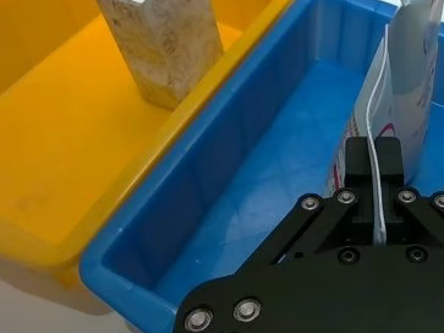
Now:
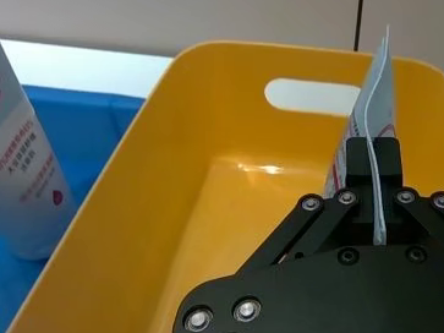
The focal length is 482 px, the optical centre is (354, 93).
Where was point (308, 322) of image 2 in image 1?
on the gripper
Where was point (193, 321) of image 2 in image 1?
on the gripper
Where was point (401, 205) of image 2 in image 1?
on the gripper
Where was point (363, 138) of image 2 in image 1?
on the gripper
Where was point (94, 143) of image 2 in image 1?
hidden
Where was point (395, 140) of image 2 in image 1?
on the gripper
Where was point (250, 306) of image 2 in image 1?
on the gripper
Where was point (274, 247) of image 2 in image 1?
on the gripper
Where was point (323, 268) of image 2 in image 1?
on the gripper
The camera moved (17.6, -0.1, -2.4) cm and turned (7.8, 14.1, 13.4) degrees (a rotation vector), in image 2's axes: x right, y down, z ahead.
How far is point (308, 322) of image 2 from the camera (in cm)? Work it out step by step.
In image 1: it moves with the camera, so can't triangulate
Depth ≈ 10.4 cm
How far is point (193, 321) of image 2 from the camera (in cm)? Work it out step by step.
In image 1: it moves with the camera, so can't triangulate
Depth ≈ 10.7 cm
